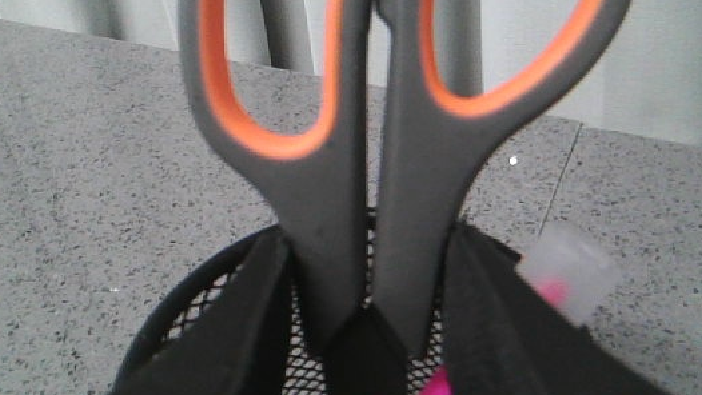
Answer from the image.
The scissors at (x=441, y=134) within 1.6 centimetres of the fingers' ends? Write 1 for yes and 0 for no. 0
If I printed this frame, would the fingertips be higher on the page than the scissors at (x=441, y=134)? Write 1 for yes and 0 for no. 0
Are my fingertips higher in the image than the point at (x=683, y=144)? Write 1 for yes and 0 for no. 0
